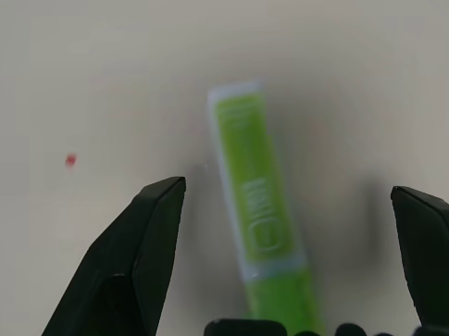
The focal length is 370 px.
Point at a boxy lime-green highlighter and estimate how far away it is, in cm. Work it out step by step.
Location: (271, 254)
Edges: (230, 218), (289, 205)
Size in pixels = sqrt((289 - 230)^2 + (218 - 205)^2) = 60 px
Physical size: about 2.3 cm
Distance = focal length * physical size / size in pixels = 370 * 2.3 / 60 = 14.2 cm
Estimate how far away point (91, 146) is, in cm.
15.3
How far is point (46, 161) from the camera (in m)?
0.152
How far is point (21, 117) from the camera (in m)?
0.155
